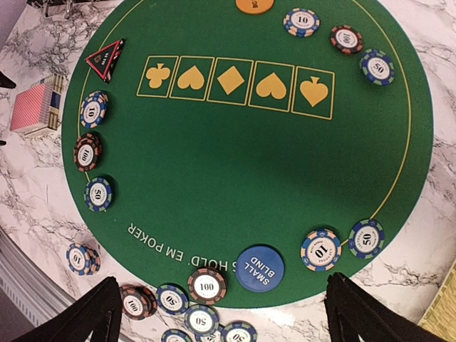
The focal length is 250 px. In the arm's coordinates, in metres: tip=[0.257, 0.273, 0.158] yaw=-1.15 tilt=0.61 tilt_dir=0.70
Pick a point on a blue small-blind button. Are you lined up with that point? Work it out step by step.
Blue small-blind button: at (258, 268)
Where the gripper would land if it went straight down: (251, 240)
Gap right in the picture: about 0.007 m
Gap up in the picture: about -0.028 m
Picture right, in the arm's axes = (cos(yaw), sin(yaw)) = (cos(-1.15), sin(-1.15)) = (0.408, -0.913)
Picture up, in the arm's axes = (-sin(yaw), cos(yaw)) = (0.913, 0.408)
Move = gap right * picture right + gap up * picture up = 0.007 * (0.408, -0.913) + (-0.028) * (0.913, 0.408) = (-0.023, -0.018) m
Goal = tip + move = (0.257, 0.273) + (-0.023, -0.018) = (0.234, 0.255) m
Distance to move = sqrt((-0.023)^2 + (-0.018)^2) = 0.029 m
Lined up (within 0.02 m)? 0.029 >= 0.02, so no
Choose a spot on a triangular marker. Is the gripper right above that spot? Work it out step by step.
Triangular marker: at (105, 58)
Where the gripper would land if it went straight down: (251, 240)
Gap right in the picture: about -0.184 m
Gap up in the picture: about 0.226 m
Picture right, in the arm's axes = (cos(yaw), sin(yaw)) = (cos(-1.15), sin(-1.15)) = (0.408, -0.913)
Picture up, in the arm's axes = (-sin(yaw), cos(yaw)) = (0.913, 0.408)
Move = gap right * picture right + gap up * picture up = -0.184 * (0.408, -0.913) + 0.226 * (0.913, 0.408) = (0.131, 0.260) m
Goal = tip + move = (0.257, 0.273) + (0.131, 0.260) = (0.388, 0.533) m
Distance to move = sqrt(0.131^2 + 0.260^2) = 0.291 m
Lined up (within 0.02 m)? 0.291 >= 0.02, so no
